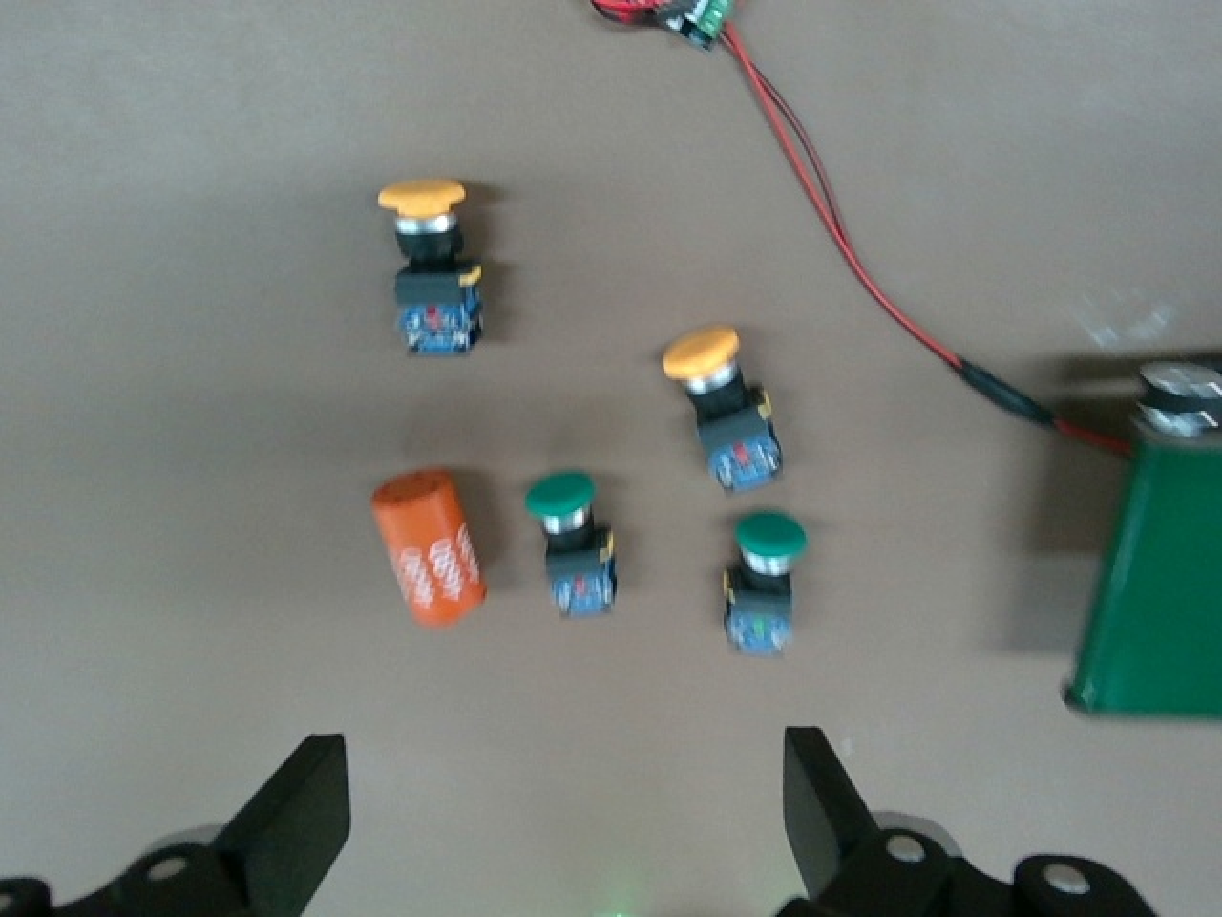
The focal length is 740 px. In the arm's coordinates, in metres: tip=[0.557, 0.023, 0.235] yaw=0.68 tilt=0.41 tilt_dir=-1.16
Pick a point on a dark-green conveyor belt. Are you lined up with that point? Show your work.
Dark-green conveyor belt: pixel (1154, 574)
Going straight down, the gripper lands at: (649, 364)
Offset right in the picture ≈ 0.236 m
Offset up in the picture ≈ -0.070 m
Picture right, in the arm's axes = (cos(yaw), sin(yaw)) = (cos(0.68), sin(0.68)) = (0.778, 0.629)
Picture up, in the arm's axes = (-sin(yaw), cos(yaw)) = (-0.629, 0.778)
Move = offset right × picture right + offset up × picture up = 0.236 × (0.778, 0.629) + (-0.070) × (-0.629, 0.778) = (0.228, 0.094) m
Target = tip + move = (0.557, 0.023) + (0.228, 0.094) = (0.785, 0.117) m
Distance to move = √(0.228² + 0.094²) = 0.247 m
Lined up (within 0.02 m)? 0.247 ≥ 0.02, so no
